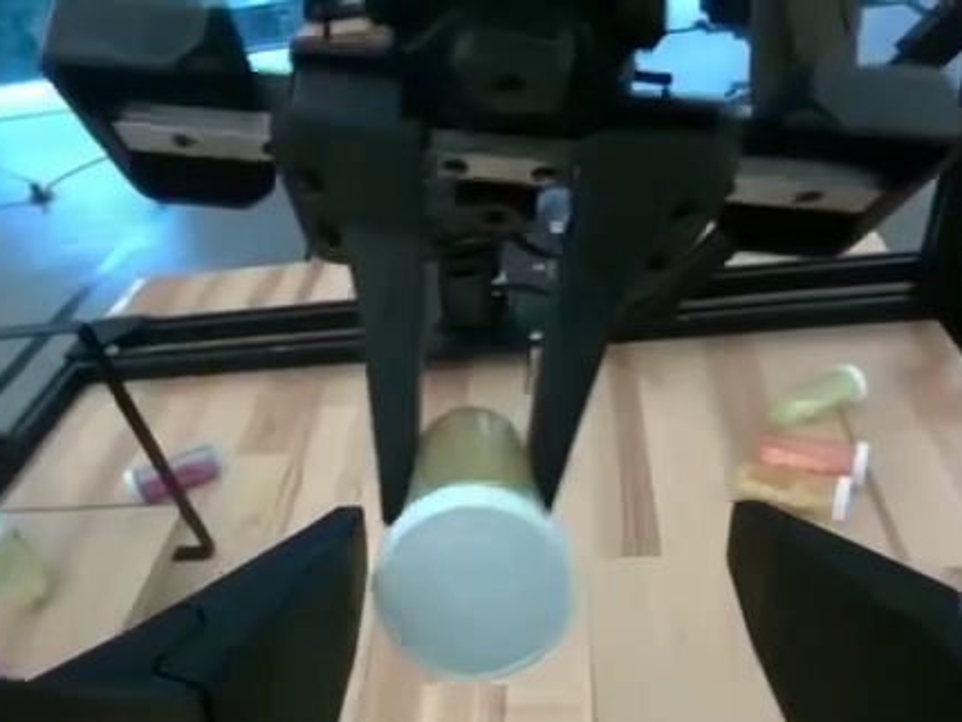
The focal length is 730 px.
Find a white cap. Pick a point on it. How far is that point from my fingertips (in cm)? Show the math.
Where the fingertips would meet: at (547, 537), depth ≈ 11.0 cm
White cap: at (476, 563), depth ≈ 9.4 cm
Ahead = object depth - fingertip depth = 9.4 - 11.0 = -1.6 cm
Right of the fingertips ≈ -1.1 cm
Down from the fingertips ≈ 0.1 cm
Distance = √(ahead² + right² + down²) = √((-1.6)² + (-1.1)² + 0.1²) = 1.9 cm
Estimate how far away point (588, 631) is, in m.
0.40
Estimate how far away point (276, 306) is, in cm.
71.9
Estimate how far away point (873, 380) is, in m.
0.51
